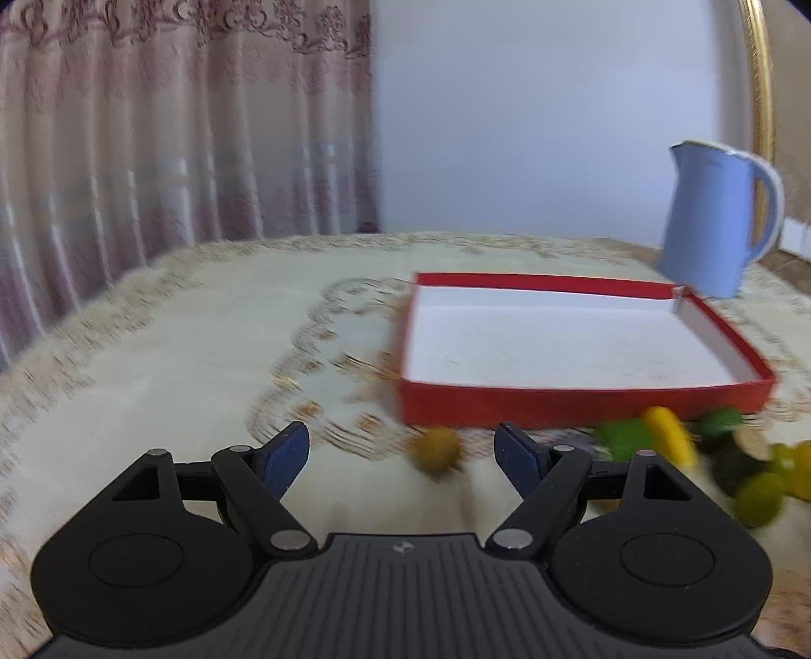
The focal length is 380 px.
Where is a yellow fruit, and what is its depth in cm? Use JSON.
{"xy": [671, 440], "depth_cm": 17.6}
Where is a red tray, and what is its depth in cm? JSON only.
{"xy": [530, 351], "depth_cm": 30.5}
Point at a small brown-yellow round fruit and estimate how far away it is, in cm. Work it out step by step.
Position in the image: (437, 447)
Edge pixels: (413, 462), (460, 439)
Size in pixels = sqrt((460 - 413)**2 + (462 - 439)**2) = 52 px
Actual size ~ 2.8 cm
Depth = focal length * actual size / size in pixels = 380 * 2.8 / 52 = 20.5 cm
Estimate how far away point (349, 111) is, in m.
1.16
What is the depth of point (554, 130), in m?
0.99
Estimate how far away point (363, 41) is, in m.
1.05
